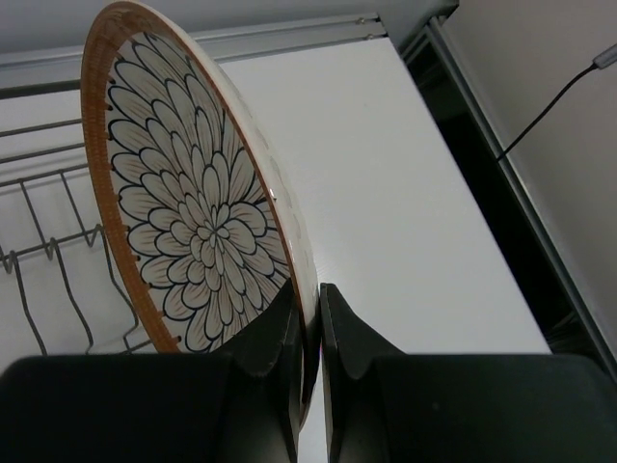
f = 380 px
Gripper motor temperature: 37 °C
**Question:** Give me the depth of pixel (19,236). Give it in inches. Format: JSON
**Answer:** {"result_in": 12.9}

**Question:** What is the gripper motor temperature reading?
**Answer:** 37 °C

**Question:** Please determine whether pixel (173,213) is closer to the camera than pixel (185,122). Format: JSON
**Answer:** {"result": false}

**Question:** What distance separates pixel (522,385) from the camera (inches)? Format: JSON
**Answer:** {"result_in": 1.3}

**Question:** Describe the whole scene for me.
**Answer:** Black gripper fingers are holding a round plate with a dark-outlined petal pattern and an orange-brown rim. A metal wire rack is on the left, and a plain white surface is behind the plate. On the right there is a dark gap beside a pale surface, with a thin dark cable near the top corner.

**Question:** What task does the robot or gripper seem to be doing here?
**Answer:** It seems to be putting a plate into a wire dish rack or taking it out.

**Question:** is the lattice plate near (194,222) further away than 20 inches from cam
Format: JSON
**Answer:** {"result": false}

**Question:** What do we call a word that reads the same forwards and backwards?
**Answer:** A word that reads the same in both directions is called a palindrome.

